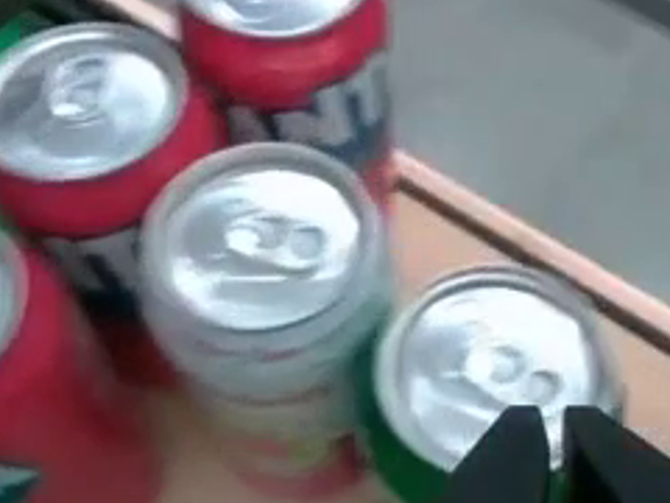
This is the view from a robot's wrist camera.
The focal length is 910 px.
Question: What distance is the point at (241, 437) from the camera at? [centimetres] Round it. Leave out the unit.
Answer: 25

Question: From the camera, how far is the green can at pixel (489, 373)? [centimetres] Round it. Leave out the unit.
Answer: 20

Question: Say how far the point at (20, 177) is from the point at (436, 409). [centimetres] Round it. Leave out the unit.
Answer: 12

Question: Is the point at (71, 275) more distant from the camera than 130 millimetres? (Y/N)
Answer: Y

